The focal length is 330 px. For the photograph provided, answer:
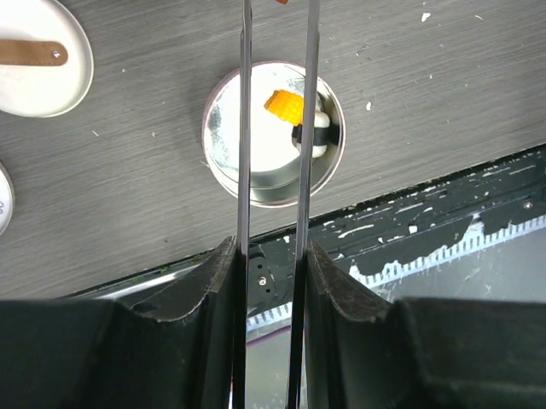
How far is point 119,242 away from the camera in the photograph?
0.385m

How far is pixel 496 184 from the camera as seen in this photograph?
0.457 metres

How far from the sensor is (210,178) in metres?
0.378

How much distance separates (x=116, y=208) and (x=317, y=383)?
0.346m

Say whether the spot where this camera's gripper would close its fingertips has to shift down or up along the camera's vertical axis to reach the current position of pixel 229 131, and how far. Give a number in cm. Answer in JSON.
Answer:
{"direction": "up", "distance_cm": 9.6}

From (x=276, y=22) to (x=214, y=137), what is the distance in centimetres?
13.0

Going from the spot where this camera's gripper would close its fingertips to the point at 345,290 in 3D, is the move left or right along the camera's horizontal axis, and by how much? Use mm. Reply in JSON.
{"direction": "right", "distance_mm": 21}

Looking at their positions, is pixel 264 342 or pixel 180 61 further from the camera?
pixel 264 342

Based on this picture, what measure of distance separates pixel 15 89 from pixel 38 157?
7.1 centimetres

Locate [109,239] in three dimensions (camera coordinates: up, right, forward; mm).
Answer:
(-38, -188, 381)

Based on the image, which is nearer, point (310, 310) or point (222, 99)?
point (310, 310)

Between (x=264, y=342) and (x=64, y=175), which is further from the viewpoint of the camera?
(x=264, y=342)

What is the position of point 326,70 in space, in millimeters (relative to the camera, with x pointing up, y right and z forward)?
(145, 56, 356)

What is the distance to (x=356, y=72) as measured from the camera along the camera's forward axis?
1.192ft

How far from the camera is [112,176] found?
1.167ft

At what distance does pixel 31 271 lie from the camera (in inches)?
14.87

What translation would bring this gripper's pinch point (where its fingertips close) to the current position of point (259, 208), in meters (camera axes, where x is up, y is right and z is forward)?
(0.014, -0.014, 0.255)

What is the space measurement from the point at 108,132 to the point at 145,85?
6.1 cm

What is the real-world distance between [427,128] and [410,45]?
99mm

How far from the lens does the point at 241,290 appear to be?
0.127 metres

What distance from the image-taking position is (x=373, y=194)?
42.5 cm

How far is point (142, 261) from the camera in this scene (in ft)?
1.311

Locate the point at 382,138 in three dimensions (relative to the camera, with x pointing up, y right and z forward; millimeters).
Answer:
(81, 130, 399)

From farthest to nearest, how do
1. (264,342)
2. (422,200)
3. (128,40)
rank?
(264,342) > (422,200) > (128,40)

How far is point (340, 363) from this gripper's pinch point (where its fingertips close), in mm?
92

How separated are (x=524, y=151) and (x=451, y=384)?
0.537m

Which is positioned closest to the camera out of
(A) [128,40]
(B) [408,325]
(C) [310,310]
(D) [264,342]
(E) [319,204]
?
(B) [408,325]
